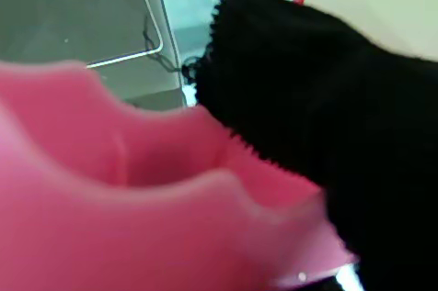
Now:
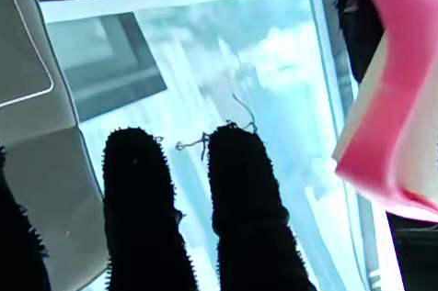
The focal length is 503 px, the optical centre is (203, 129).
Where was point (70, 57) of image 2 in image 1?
[180, 18]
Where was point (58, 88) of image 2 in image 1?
[166, 49]
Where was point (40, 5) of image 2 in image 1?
out of view
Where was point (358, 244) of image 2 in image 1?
out of view
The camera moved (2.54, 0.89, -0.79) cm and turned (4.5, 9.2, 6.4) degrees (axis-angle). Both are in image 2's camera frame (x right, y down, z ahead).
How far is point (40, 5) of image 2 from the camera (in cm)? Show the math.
Same point in image 1: out of view, so can't triangulate
Depth by eye ≈ 59.1 cm
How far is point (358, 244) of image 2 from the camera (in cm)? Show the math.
Same point in image 1: out of view, so can't triangulate
Depth by eye ≈ 112.0 cm
